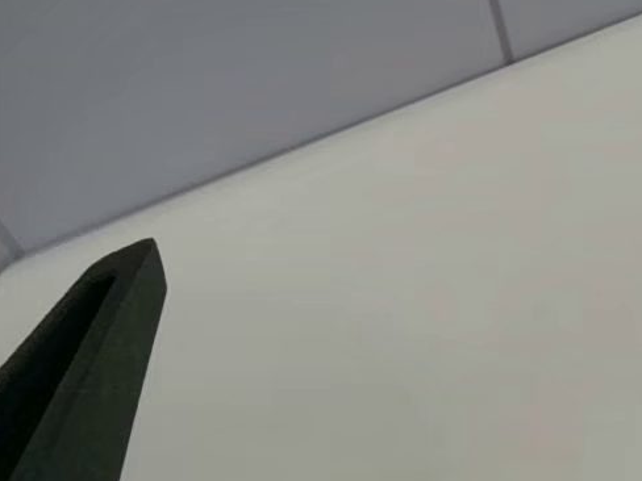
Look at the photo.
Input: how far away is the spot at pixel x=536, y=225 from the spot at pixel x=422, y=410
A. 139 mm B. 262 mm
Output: A. 139 mm
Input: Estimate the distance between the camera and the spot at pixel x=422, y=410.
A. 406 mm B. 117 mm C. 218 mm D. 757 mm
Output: A. 406 mm
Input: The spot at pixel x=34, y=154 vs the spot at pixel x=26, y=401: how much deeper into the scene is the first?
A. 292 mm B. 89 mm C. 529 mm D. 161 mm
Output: C. 529 mm
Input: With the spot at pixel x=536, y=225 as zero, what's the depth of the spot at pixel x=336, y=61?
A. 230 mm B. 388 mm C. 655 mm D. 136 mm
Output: D. 136 mm
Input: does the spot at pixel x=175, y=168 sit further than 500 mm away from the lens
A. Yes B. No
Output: A. Yes
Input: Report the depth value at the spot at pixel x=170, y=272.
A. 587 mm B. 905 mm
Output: A. 587 mm
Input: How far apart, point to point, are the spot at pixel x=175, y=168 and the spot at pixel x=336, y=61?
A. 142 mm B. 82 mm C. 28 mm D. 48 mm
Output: A. 142 mm
